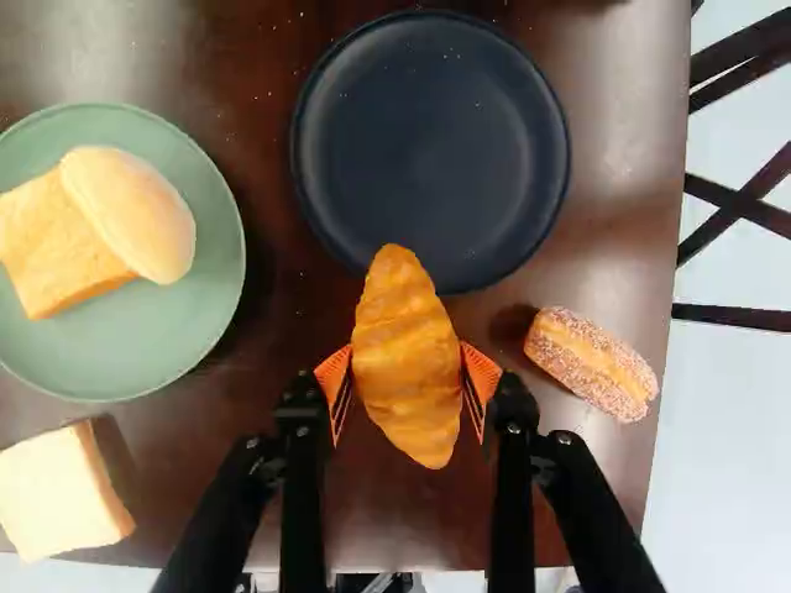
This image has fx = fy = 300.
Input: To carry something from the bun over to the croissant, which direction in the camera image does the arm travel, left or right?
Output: right
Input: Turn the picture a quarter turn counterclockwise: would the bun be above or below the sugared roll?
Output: below
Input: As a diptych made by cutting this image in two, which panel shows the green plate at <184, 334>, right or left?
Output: left
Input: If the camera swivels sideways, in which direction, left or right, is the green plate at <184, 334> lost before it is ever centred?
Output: right
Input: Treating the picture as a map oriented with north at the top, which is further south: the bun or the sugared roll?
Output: the sugared roll
